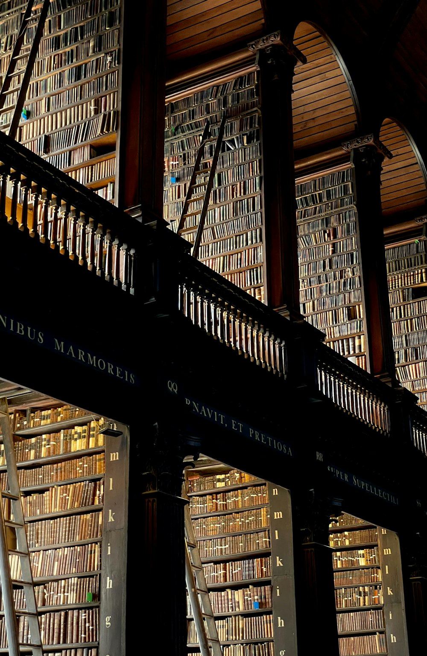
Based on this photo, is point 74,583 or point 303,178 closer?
point 74,583

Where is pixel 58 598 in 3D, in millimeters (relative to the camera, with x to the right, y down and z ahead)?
(-904, 1576, 5422)

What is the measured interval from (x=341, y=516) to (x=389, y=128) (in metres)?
4.50

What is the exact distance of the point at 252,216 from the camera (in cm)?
760

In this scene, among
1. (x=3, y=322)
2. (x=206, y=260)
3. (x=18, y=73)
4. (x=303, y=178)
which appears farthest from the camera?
(x=303, y=178)

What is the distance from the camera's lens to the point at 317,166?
9492mm

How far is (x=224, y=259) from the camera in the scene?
773 cm

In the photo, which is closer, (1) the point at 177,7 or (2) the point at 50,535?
(2) the point at 50,535

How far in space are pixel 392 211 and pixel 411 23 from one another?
222cm

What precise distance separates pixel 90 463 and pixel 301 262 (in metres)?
4.24

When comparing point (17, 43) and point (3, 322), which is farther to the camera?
point (17, 43)

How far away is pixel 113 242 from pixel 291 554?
2.53 meters

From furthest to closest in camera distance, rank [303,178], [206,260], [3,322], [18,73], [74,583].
1. [303,178]
2. [206,260]
3. [18,73]
4. [74,583]
5. [3,322]

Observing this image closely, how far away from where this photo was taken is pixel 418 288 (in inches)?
415

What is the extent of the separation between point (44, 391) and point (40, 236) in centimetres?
129

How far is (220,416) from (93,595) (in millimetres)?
1373

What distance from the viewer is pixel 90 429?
576 centimetres

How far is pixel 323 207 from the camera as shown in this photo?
9320 millimetres

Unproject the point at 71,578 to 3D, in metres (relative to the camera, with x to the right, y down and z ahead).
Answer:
(-0.83, 1.46, 5.42)

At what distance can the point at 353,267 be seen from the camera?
9008 mm

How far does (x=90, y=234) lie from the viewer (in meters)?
5.91

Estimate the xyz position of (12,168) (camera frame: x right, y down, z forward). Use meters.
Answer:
(-1.10, -0.87, 5.09)

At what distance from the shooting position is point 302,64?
9.01 meters
